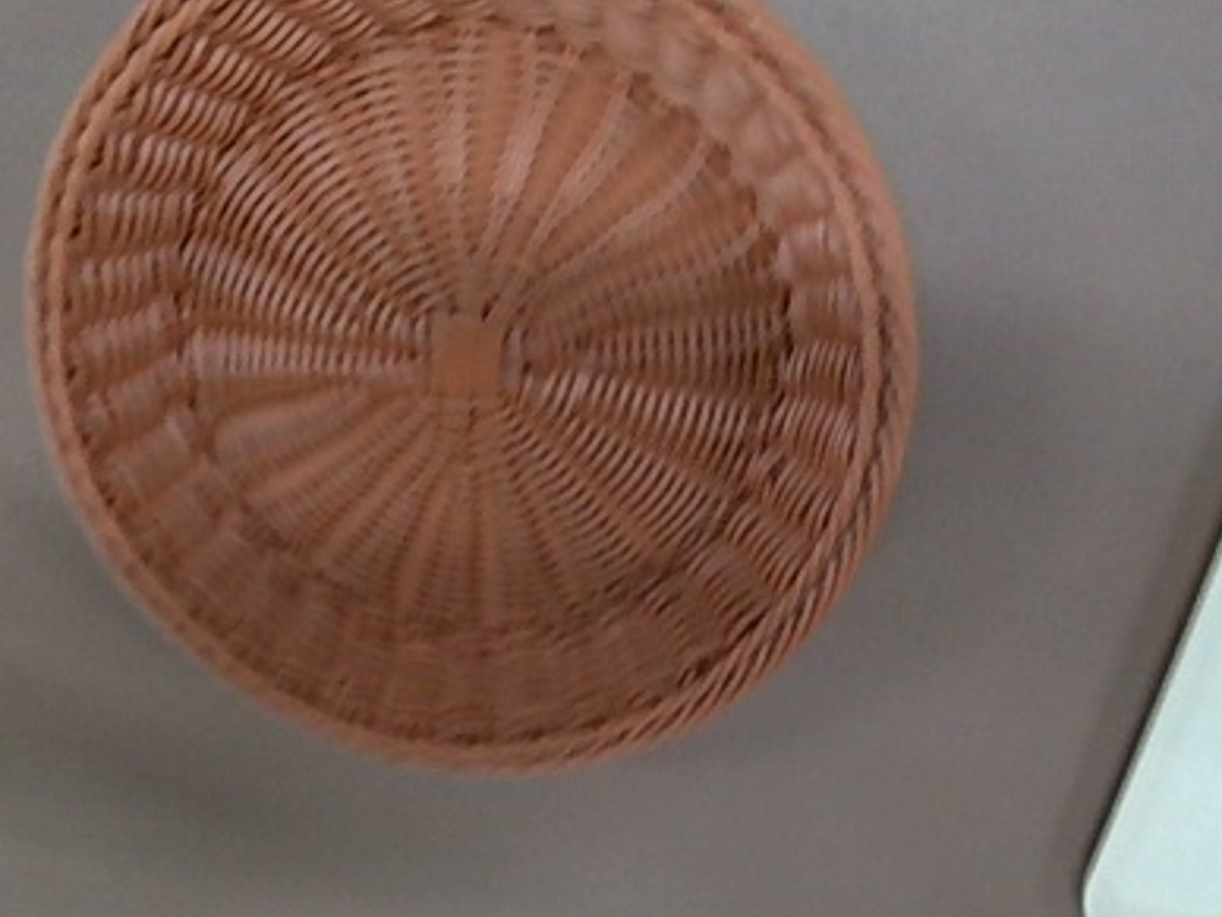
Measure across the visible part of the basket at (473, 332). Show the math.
Physical size ≈ 28.5 cm
Edges: (70, 119), (876, 522)
Apparent size = √((876 - 70)² + (522 - 119)²) = 901 px
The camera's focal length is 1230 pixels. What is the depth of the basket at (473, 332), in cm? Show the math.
Distance = focal length × physical size / apparent size = 1230 × 28.5 / 901 = 38.9 cm
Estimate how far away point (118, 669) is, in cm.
52.4
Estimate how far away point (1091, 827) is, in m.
0.494
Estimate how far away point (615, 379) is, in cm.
43.2
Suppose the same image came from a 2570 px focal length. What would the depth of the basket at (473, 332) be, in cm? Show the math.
Distance = focal length × physical size / apparent size = 2570 × 28.5 / 901 = 81.3 cm
